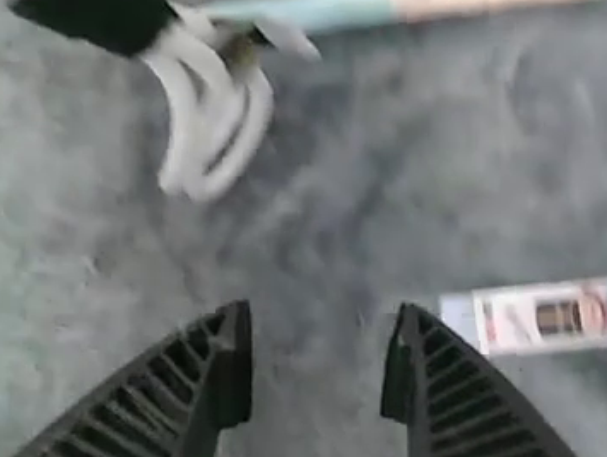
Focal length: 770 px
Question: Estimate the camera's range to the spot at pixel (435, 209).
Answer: 8.6 inches

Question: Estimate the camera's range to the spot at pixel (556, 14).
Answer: 8.4 inches

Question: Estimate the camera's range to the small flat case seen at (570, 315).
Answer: 8.0 inches

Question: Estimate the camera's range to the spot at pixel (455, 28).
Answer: 8.8 inches

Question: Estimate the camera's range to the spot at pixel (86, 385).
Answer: 9.7 inches

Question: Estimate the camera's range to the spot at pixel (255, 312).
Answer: 9.1 inches

